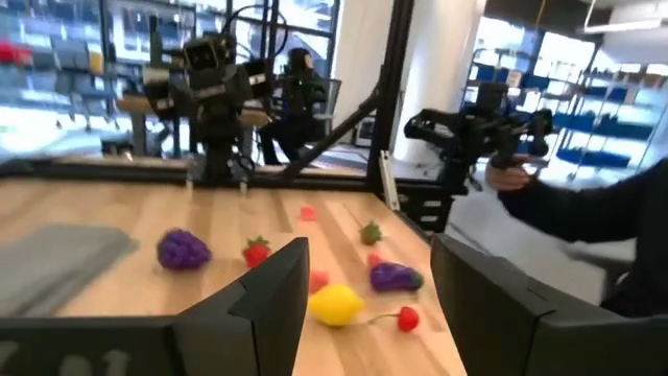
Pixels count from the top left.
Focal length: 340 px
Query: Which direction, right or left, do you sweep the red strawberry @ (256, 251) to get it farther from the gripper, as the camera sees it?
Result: Left
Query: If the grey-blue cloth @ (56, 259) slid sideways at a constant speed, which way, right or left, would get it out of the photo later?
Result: Right
